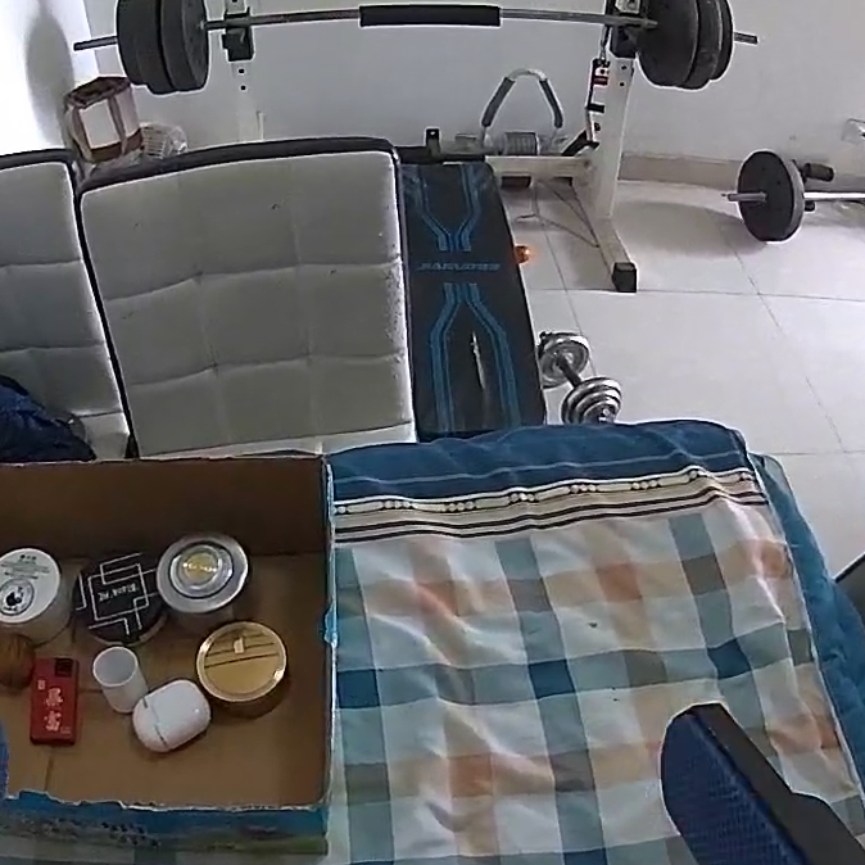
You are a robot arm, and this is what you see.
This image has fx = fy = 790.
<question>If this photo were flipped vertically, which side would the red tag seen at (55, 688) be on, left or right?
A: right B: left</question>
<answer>B</answer>
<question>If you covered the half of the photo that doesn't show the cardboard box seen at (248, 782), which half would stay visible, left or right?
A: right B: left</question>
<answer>B</answer>
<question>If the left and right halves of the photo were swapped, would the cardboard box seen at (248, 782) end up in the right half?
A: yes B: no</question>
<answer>A</answer>
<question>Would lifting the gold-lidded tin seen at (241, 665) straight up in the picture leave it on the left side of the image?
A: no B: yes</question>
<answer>B</answer>
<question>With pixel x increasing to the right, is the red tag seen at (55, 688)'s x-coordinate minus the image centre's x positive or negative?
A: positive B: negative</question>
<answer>B</answer>
